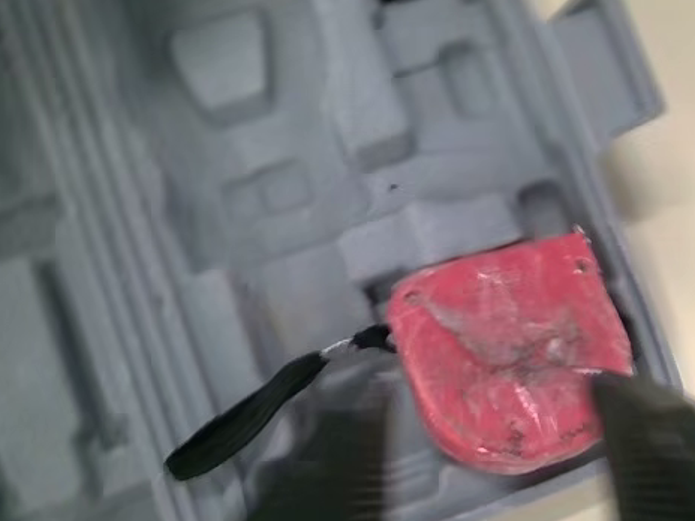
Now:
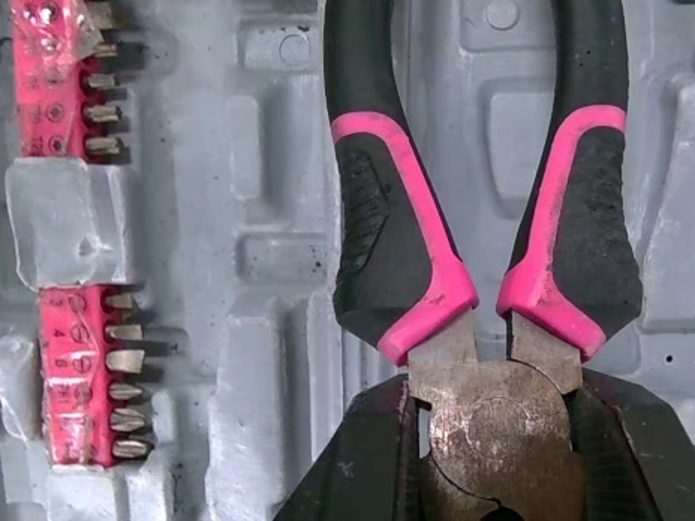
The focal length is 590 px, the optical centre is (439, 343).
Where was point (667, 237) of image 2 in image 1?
[342, 87]
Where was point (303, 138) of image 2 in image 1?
[19, 115]
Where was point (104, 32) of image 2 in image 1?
out of view
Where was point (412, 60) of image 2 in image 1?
[95, 26]
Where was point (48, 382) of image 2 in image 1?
out of view
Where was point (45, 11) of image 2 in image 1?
out of view
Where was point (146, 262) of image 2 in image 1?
out of view
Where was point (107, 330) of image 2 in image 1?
out of view
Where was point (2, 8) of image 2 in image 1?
out of view
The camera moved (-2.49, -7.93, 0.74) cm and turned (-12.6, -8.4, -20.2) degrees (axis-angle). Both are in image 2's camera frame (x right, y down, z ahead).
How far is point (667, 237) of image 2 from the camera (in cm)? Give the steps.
Same point in image 1: (342, 87)
Lens distortion: small
Corrected for the turn = (342, 87) rotated by (12.6, 8.4, 20.2) degrees = (552, -89)
Parallax in y = -89 − 237 = -326 px
Pixels from centre = -89 − 343 = -432 px
Depth = (focal length × move down − pixels from centre × move ahead) ÷ parallax = (590 × (-7.93) − (-432) × 0.74) ÷ (-326) = (-4678.7 − (-319.68)) ÷ (-326) = -4359.02 ÷ (-326) = 13.4 cm
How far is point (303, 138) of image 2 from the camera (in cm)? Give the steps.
Same point in image 1: (19, 115)
Lens distortion: small
Corrected for the turn = (19, 115) rotated by (12.6, 8.4, 20.2) degrees = (218, -152)
Parallax in y = -152 − 138 = -290 px
Pixels from centre = -152 − 343 = -495 px
Depth = (focal length × move down − pixels from centre × move ahead) ÷ parallax = (590 × (-7.93) − (-495) × 0.74) ÷ (-290) = (-4678.7 − (-366.3)) ÷ (-290) = -4312.4 ÷ (-290) = 14.9 cm
